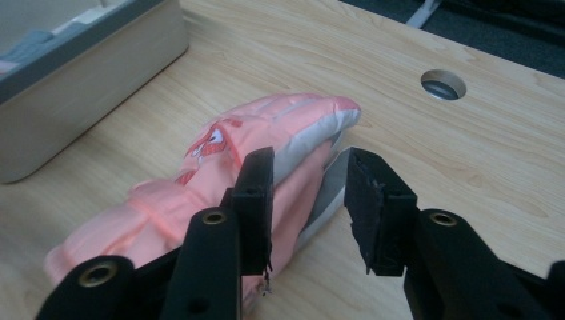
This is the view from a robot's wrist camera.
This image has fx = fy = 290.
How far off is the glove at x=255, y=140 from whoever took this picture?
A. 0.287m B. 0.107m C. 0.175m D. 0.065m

C

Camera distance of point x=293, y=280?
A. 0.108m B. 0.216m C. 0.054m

B

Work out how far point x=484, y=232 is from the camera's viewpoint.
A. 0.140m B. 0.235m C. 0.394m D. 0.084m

B

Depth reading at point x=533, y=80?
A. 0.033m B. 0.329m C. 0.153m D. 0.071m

B

